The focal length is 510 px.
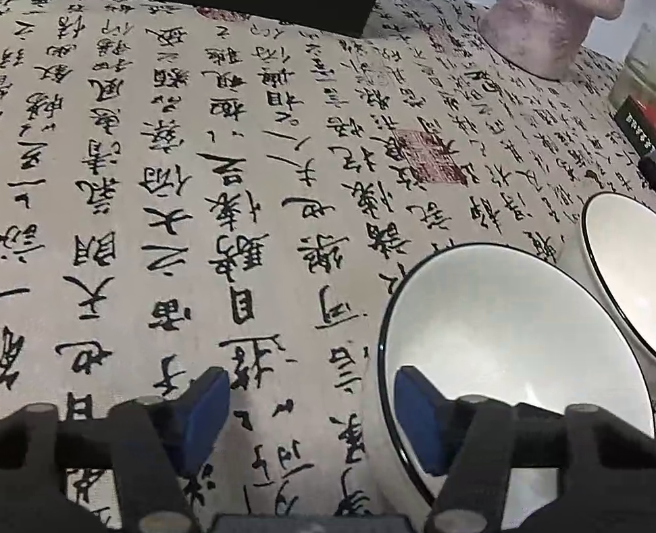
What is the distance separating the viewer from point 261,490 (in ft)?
0.548

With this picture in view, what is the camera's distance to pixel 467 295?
0.193m

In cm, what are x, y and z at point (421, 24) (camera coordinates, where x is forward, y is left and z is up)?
(45.5, -9.4, 23.9)

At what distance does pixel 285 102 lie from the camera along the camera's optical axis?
30.9cm

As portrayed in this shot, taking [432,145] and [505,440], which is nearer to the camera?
[505,440]

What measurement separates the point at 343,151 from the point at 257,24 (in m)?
0.154

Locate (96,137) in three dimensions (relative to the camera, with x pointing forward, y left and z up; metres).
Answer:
(0.243, 0.123, 0.068)

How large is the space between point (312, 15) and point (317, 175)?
0.185m

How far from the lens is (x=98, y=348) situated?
17.8 cm

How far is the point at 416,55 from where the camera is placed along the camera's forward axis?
410 mm

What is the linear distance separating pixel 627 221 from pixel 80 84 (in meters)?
0.338

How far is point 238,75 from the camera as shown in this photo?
1.027ft

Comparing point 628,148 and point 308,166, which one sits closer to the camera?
point 308,166

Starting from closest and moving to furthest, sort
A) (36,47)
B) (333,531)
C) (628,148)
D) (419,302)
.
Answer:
1. (333,531)
2. (419,302)
3. (36,47)
4. (628,148)

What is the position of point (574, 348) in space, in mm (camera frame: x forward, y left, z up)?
(192, -104, -35)

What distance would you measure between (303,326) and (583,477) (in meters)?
0.156

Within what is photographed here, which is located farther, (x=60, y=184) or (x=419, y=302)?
(x=60, y=184)

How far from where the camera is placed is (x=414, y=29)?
1.453ft

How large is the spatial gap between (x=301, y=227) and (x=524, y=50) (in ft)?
1.237

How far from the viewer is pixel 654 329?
0.864 ft

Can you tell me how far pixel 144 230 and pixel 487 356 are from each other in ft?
0.525

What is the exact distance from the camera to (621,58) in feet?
2.375

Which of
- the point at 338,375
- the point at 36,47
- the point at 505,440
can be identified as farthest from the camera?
the point at 36,47
